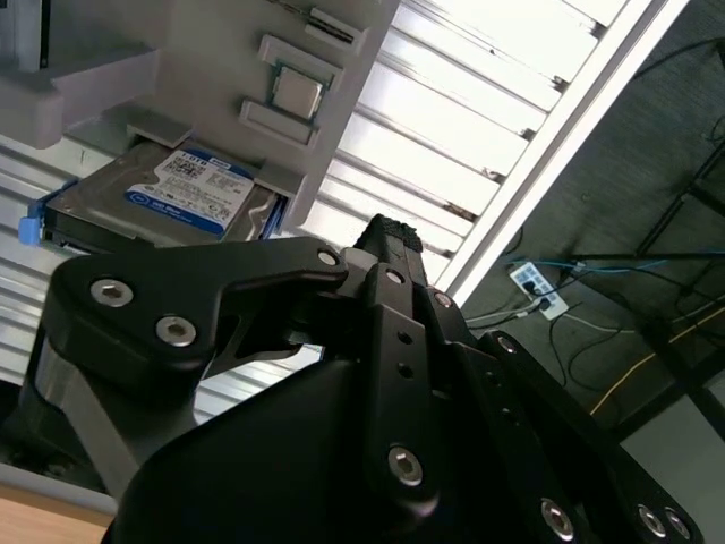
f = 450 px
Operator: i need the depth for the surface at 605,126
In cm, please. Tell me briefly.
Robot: The surface at 605,126 sits 113.8 centimetres from the camera.
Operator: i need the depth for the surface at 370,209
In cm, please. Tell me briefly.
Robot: The surface at 370,209 sits 38.6 centimetres from the camera.
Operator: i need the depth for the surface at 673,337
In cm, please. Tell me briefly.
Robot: The surface at 673,337 sits 137.2 centimetres from the camera.
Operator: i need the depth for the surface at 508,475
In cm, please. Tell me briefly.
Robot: The surface at 508,475 sits 6.8 centimetres from the camera.
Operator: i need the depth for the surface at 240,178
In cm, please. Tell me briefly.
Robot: The surface at 240,178 sits 33.1 centimetres from the camera.
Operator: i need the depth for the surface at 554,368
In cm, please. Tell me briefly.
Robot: The surface at 554,368 sits 157.4 centimetres from the camera.
